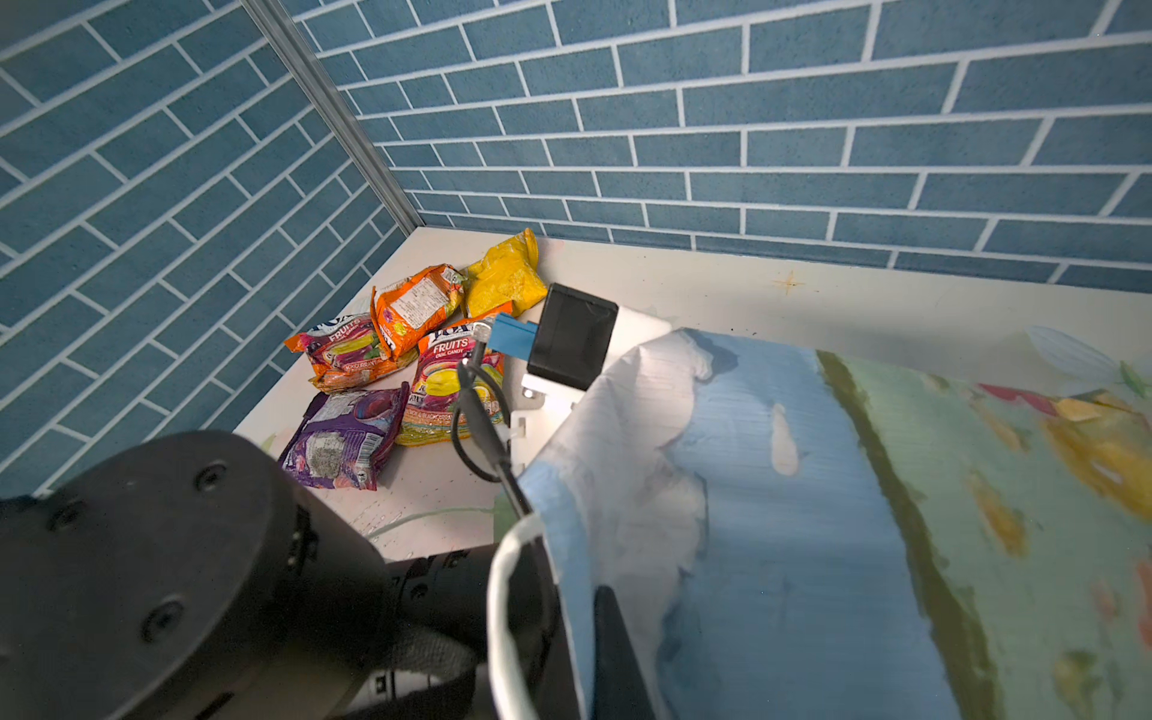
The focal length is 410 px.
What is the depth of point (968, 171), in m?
0.345
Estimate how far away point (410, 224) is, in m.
0.773
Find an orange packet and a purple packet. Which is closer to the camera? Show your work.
Orange packet: pixel (417, 303), depth ~ 51.8 cm
Purple packet: pixel (338, 451), depth ~ 44.2 cm
Compare the depths: 44.2 < 51.8
Closer to the camera: purple packet
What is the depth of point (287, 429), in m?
0.545
